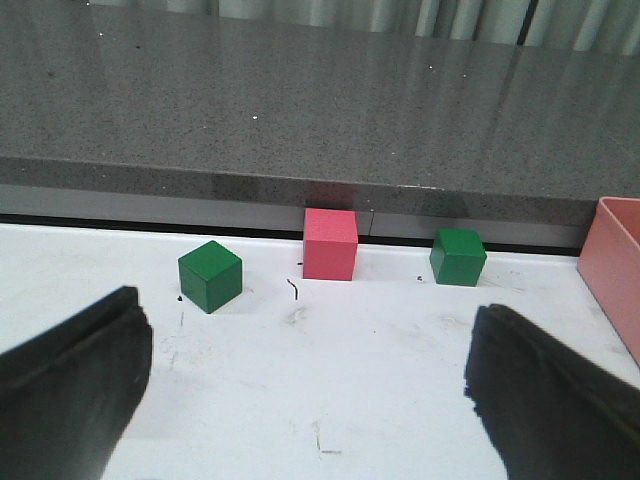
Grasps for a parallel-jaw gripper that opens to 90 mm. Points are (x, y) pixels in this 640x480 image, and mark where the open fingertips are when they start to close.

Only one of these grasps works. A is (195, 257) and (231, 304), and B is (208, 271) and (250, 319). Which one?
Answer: A

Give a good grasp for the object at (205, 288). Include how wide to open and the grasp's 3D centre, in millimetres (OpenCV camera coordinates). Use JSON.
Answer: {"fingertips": [[173, 283], [247, 286]], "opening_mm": 79, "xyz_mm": [-118, 72, 526]}

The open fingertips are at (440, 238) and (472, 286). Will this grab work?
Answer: No

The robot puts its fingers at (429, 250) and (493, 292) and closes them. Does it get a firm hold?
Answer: No

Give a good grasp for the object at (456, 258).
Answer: [[419, 258], [491, 266]]

